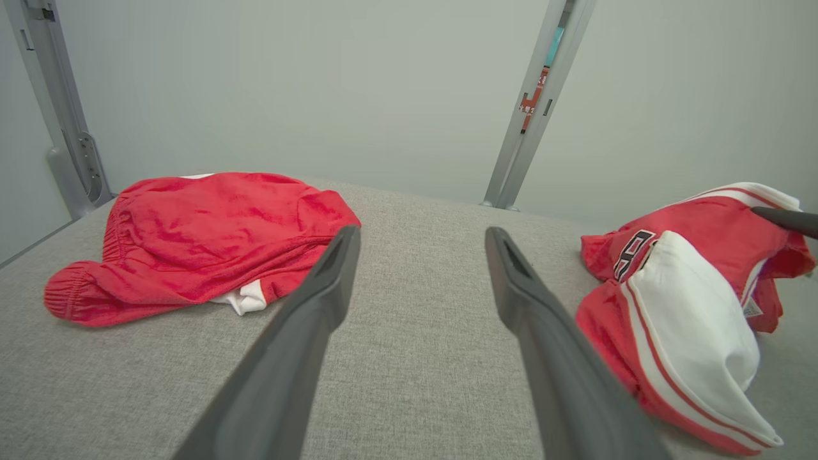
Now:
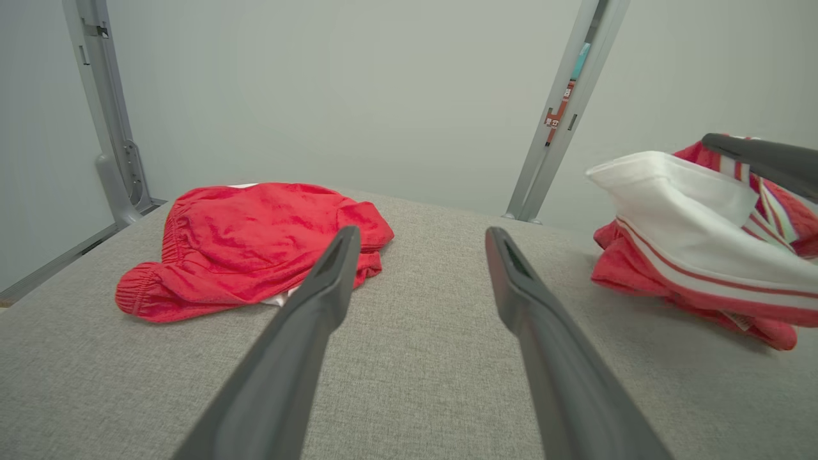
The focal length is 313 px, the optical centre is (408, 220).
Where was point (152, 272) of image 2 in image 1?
[85, 272]
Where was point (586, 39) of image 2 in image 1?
[560, 24]
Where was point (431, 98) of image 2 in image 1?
[404, 84]
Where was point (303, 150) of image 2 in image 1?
[272, 139]
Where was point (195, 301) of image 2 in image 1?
[136, 303]
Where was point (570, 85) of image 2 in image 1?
[544, 72]
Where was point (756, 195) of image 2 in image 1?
moved
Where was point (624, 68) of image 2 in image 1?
[597, 52]
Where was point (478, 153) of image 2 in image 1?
[453, 140]
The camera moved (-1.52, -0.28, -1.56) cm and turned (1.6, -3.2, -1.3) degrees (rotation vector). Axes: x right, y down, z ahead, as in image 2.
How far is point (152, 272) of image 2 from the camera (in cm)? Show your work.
In image 1: (85, 272)
Lens distortion: too large to triangulate
Depth by eye ≈ 21.6 cm
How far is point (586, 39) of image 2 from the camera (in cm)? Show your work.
In image 1: (560, 24)
Lens distortion: small
With the camera's turn undone = (560, 24) rotated by (-1.6, 3.2, 1.3) degrees = (584, 34)
Shift in y = 34 - 39 = -5 px, too small to triangulate
Depth by eye ≈ 59.5 cm
